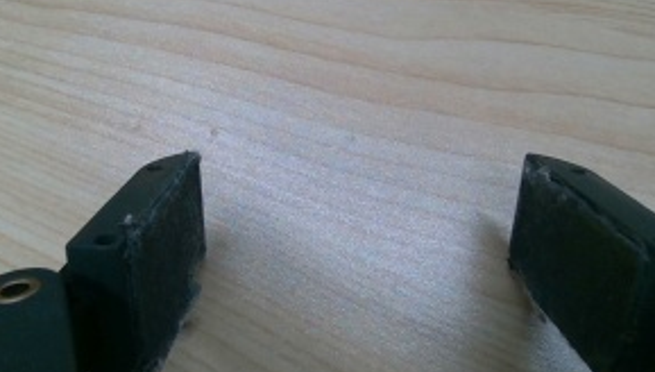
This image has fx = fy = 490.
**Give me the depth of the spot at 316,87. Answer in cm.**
Roughly 12.5 cm.

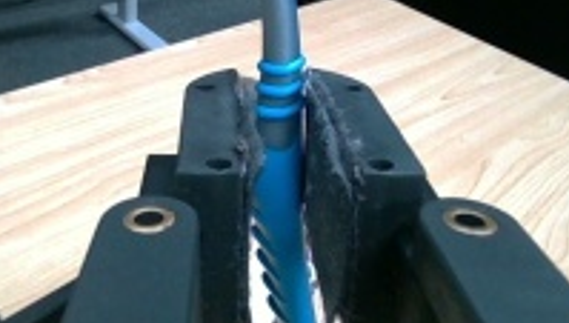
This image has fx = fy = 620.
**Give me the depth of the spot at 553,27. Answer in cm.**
Roughly 109.7 cm.

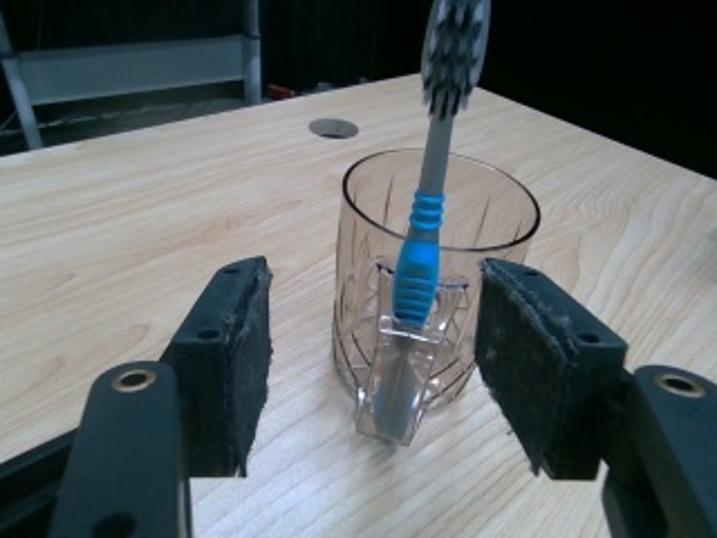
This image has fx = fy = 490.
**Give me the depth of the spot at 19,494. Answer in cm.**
Roughly 5.8 cm.

